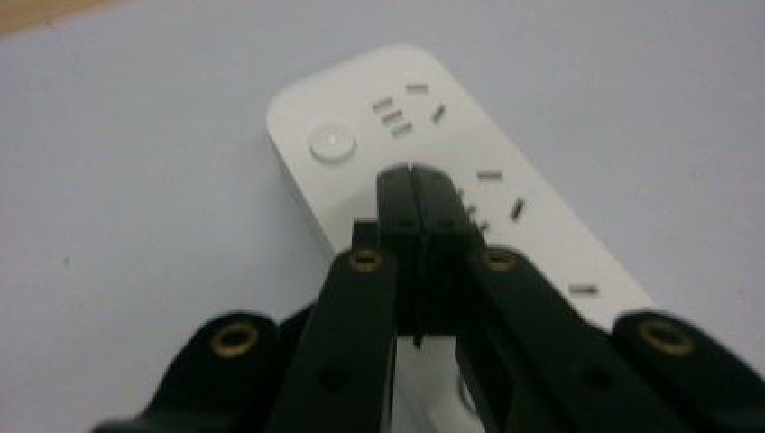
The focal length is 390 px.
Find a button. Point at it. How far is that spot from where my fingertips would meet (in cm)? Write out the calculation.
Where the fingertips would meet: pixel (400, 199), depth ≈ 10.8 cm
Button: pixel (332, 143), depth ≈ 12.7 cm
Ahead = object depth - fingertip depth = 12.7 - 10.8 = 1.9 cm
Right of the fingertips ≈ -2.1 cm
Down from the fingertips ≈ -1.9 cm
Straight-line distance = √(ahead² + right² + down²) = √(1.9² + (-2.1)² + (-1.9)²) = 3.4 cm
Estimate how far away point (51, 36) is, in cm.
20.0
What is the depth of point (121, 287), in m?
0.140
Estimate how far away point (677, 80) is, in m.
0.183
